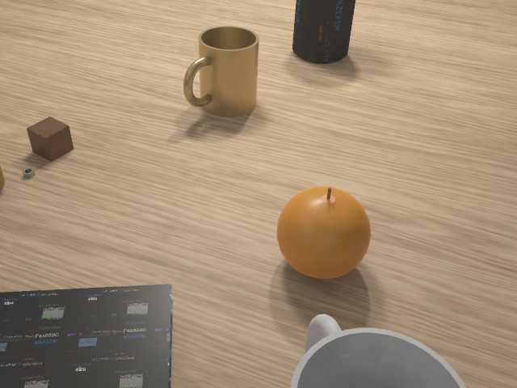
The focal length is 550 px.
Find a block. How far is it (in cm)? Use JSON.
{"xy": [50, 138], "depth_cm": 53.8}
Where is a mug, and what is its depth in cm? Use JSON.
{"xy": [224, 71], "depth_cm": 59.4}
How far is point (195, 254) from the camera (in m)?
0.459
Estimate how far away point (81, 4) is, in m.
0.879
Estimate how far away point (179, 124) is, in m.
0.615
